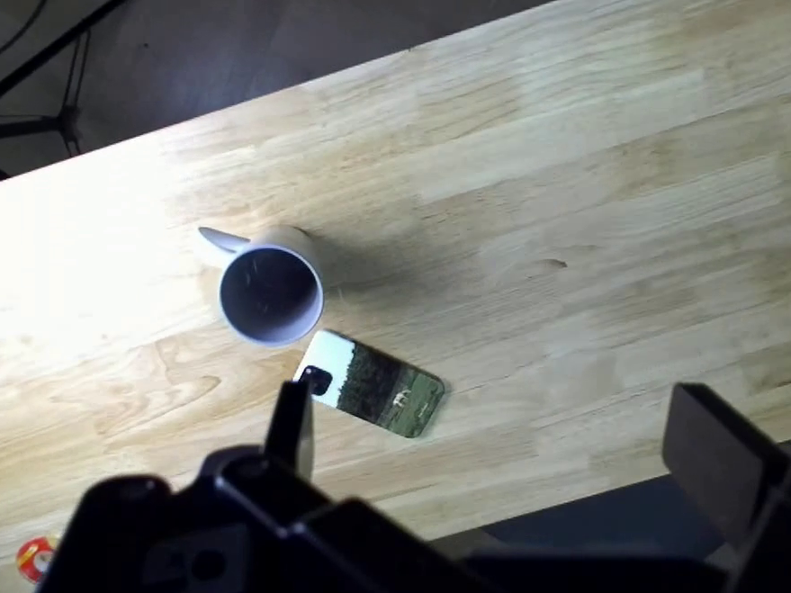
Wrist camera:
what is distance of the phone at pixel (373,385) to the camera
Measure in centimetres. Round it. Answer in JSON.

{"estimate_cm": 69}

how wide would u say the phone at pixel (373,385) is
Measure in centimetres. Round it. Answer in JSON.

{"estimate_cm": 8}

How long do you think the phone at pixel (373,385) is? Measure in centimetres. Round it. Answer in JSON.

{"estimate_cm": 15}

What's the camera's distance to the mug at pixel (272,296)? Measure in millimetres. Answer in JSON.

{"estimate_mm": 640}

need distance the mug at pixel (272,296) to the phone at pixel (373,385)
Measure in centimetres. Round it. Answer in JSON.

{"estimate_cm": 14}

